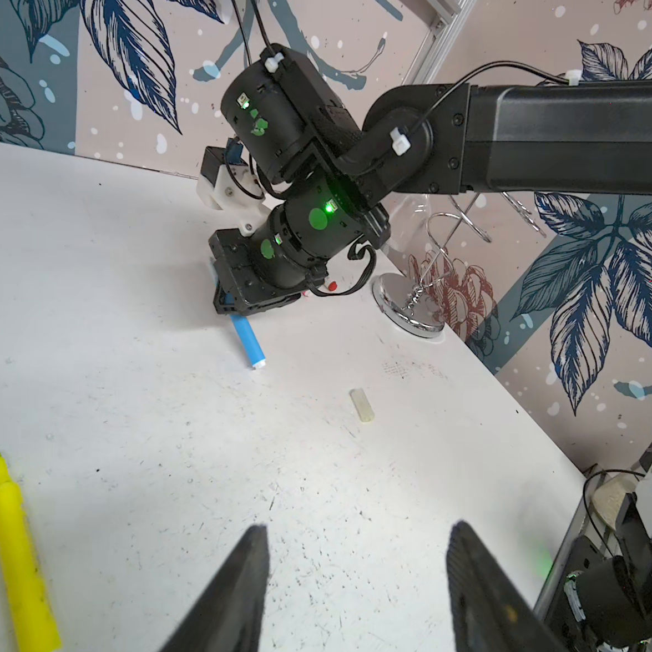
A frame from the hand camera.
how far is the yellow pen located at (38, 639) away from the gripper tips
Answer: From the fingertips, the distance to the yellow pen located at (38, 639) comes to 20.9 cm.
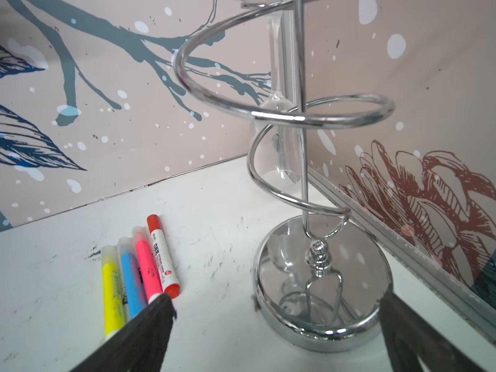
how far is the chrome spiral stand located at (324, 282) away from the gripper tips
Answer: From the fingertips, the distance to the chrome spiral stand located at (324, 282) comes to 13.4 cm.
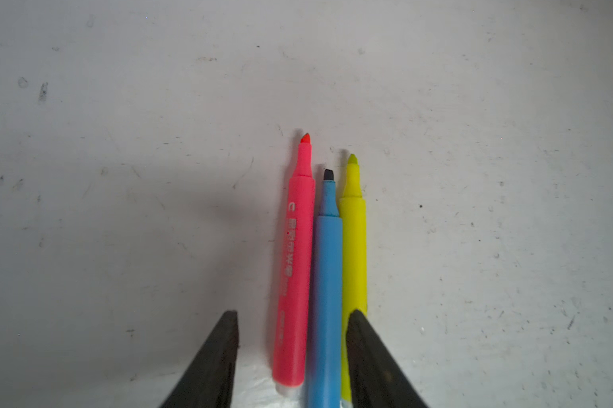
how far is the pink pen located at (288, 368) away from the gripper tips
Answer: From the fingertips, the distance to the pink pen located at (288, 368) comes to 4.8 cm.
